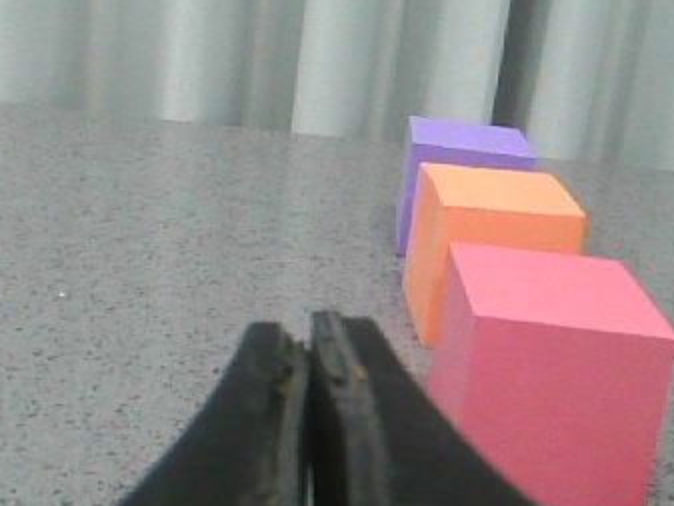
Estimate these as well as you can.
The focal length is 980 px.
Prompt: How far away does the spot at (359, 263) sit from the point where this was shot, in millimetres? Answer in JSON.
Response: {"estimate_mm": 483}

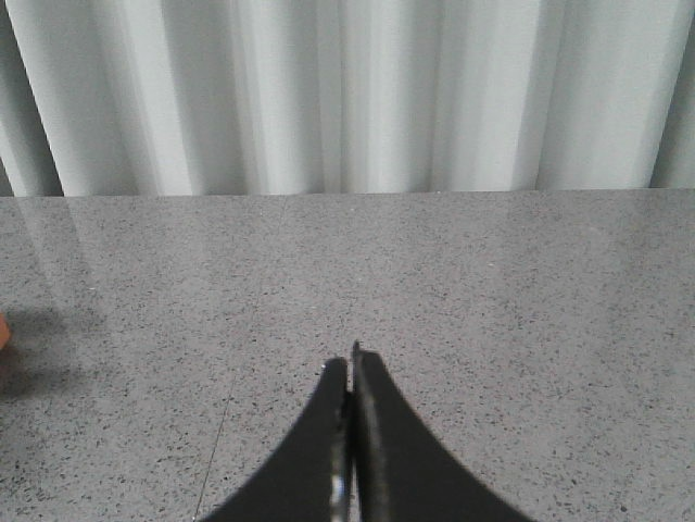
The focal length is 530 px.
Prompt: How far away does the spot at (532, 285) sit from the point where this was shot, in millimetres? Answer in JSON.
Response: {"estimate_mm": 484}

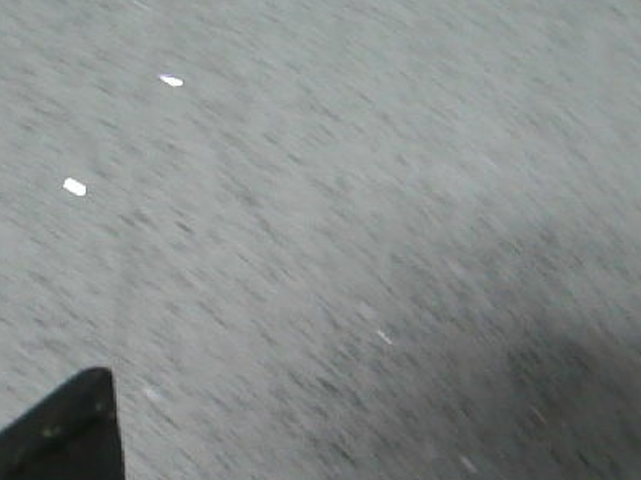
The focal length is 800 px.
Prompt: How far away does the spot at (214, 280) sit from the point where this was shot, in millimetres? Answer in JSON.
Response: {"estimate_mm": 304}

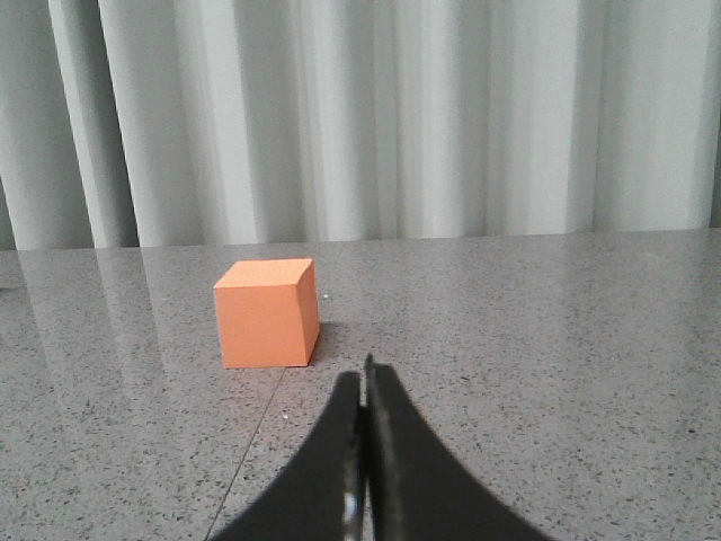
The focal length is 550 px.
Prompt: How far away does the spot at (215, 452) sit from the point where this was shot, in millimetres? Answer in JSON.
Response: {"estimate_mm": 302}

